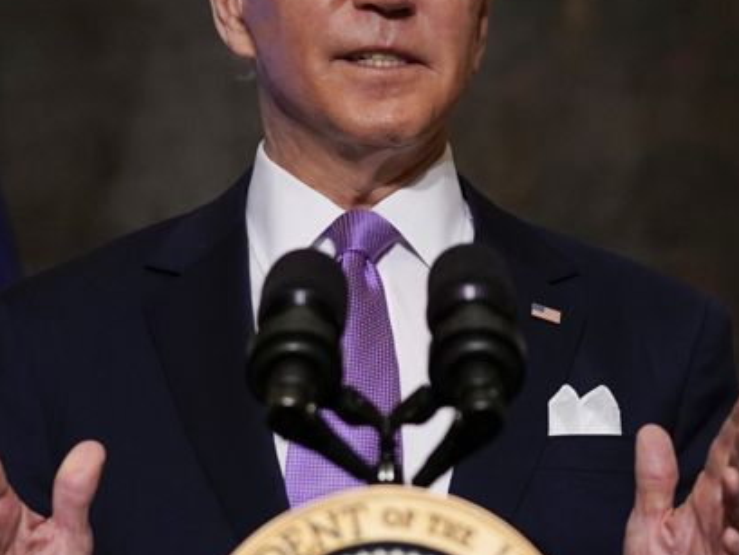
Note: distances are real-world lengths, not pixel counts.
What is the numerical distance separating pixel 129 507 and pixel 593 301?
0.58 metres

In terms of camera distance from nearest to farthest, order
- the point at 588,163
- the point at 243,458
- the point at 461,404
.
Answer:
1. the point at 461,404
2. the point at 243,458
3. the point at 588,163

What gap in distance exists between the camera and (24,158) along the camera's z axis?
10692mm

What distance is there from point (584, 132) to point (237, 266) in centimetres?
576

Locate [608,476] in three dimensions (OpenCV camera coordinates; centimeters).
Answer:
(20, 16, 467)

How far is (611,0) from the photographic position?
10.9m

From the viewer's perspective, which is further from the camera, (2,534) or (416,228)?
(416,228)

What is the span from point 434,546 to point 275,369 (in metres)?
0.28

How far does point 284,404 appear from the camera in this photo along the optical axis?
338 centimetres

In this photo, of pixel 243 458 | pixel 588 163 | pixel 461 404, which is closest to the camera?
pixel 461 404

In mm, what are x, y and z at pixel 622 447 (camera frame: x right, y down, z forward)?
(213, 143, 4737)

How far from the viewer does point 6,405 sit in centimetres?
492

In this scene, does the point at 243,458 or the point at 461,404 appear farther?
the point at 243,458

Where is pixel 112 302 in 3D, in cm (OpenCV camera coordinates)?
(-23, 2, 497)

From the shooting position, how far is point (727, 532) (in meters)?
4.07

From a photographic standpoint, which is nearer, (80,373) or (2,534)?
(2,534)

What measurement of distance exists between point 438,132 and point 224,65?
5570 mm

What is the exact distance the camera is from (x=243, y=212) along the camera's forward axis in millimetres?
5243

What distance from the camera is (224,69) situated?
10745mm

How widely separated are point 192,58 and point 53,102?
28 cm

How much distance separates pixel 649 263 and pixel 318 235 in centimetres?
564

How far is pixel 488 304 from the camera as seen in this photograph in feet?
11.3

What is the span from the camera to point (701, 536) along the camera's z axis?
13.5 feet
